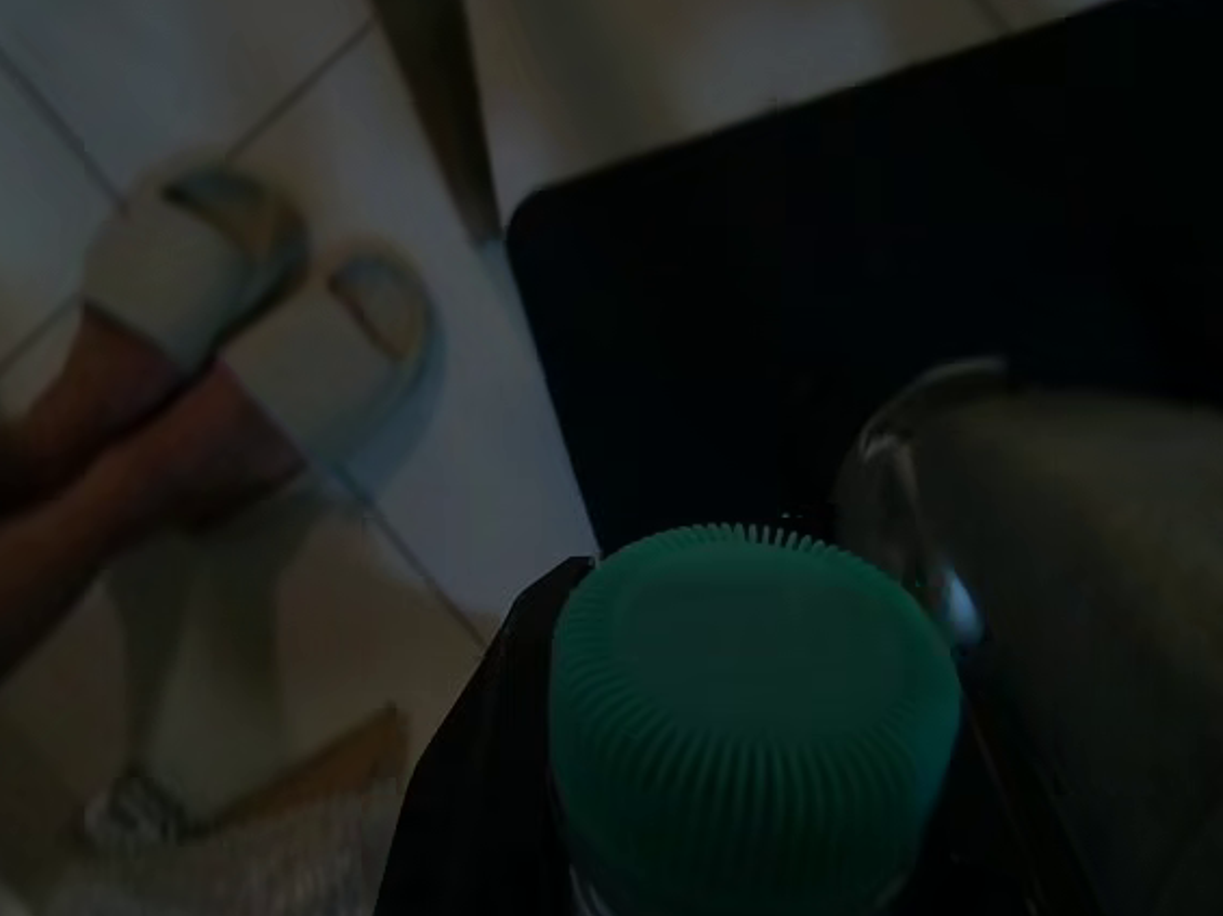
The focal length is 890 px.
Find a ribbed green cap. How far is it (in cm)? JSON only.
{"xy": [756, 694], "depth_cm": 6.4}
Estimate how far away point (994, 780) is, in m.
0.066
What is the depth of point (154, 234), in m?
0.606
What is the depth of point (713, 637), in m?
0.068
